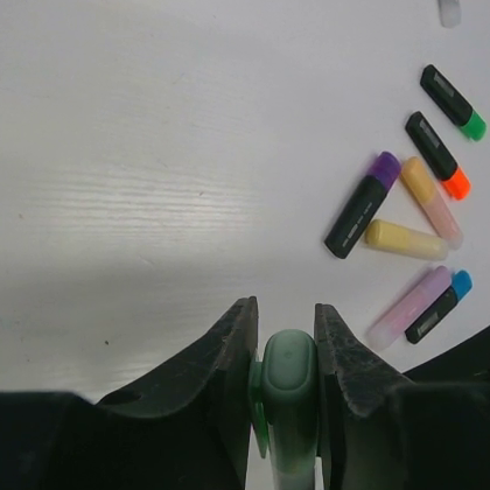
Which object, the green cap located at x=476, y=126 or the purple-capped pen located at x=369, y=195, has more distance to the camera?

The green cap

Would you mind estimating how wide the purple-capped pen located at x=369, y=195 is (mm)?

24mm

